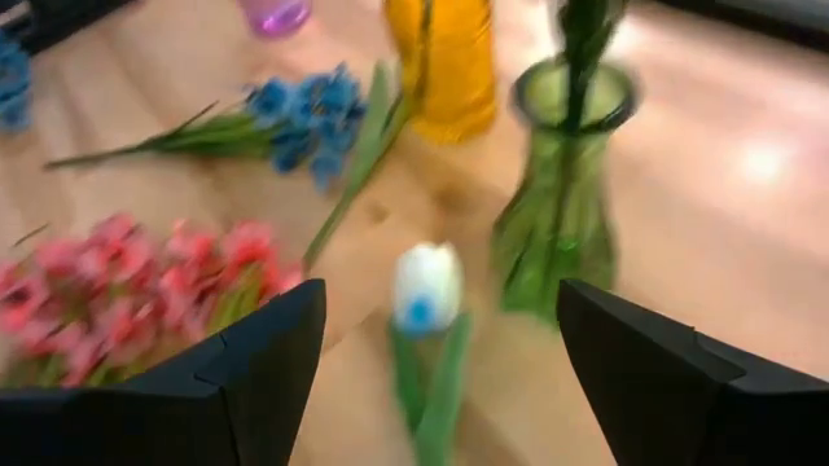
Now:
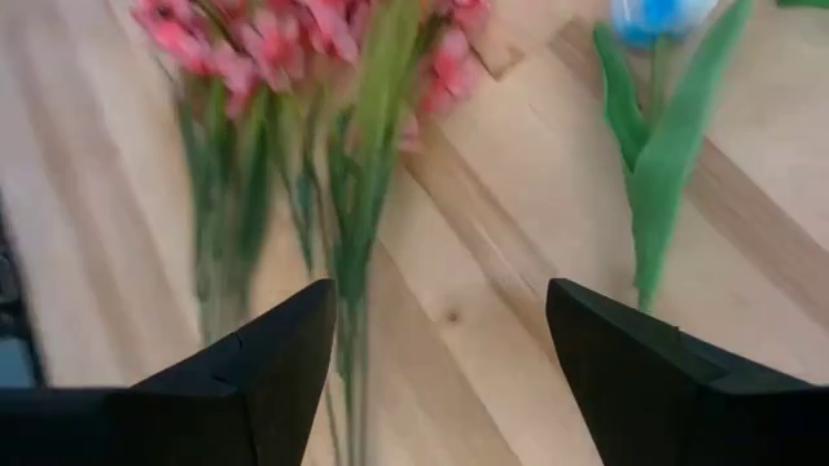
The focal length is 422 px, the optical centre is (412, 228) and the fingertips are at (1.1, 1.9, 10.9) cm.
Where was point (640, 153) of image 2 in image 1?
[419, 424]
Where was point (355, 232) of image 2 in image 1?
out of view
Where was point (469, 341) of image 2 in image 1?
out of view
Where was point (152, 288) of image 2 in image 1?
out of view
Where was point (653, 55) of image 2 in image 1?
[426, 345]
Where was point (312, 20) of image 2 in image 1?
[165, 306]
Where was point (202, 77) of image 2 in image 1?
[39, 356]
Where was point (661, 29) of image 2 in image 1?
[427, 329]
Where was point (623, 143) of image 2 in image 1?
[408, 415]
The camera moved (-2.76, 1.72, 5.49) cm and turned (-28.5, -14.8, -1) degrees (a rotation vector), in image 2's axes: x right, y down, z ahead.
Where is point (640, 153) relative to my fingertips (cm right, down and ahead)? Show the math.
In image 1: (419, 424)
Lens distortion: small
Corrected for the turn = (419, 424) rotated by (28.5, 14.8, 1) degrees = (526, 204)
Disparity in x = 526 - 640 = -114 px
Pixels from centre = 526 - 412 = 114 px
Depth = (focal length · move right - pixels from centre · move ahead) / disparity = (422 · (-2.76) - 114 · 5.49) / (-114) = (-1164.72 - 625.86) / (-114) = -1790.58 / (-114) = 15.7 cm
Right of the camera = (x - centre x) · depth / focal length = (640 - 412) · 15.7 / 422 = 8.5 cm
Down from the camera = (y - centre y) · depth / focal length = (153 - 228) · 15.7 / 422 = -2.8 cm
Offset = (right, down, depth) - fingertips = (8.5, -2.8, 15.7) - (1.1, 1.9, 10.9) = (7.4, -4.7, 4.8) cm
Between the fingers? no
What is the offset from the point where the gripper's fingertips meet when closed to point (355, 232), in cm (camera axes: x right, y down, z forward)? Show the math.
In image 1: out of view, so can't triangulate
Estimated depth ≈ 20.1 cm
Right of the camera = (x - centre x) · depth / focal length = (355 - 412) · 20.1 / 422 = -2.7 cm
Down from the camera = (y - centre y) · depth / focal length = (232 - 228) · 20.1 / 422 = 0.2 cm
Offset = (right, down, depth) - fingertips = (-2.7, 0.2, 20.1) - (1.1, 1.9, 10.9) = (-3.8, -1.7, 9.2) cm
Between the fingers? no
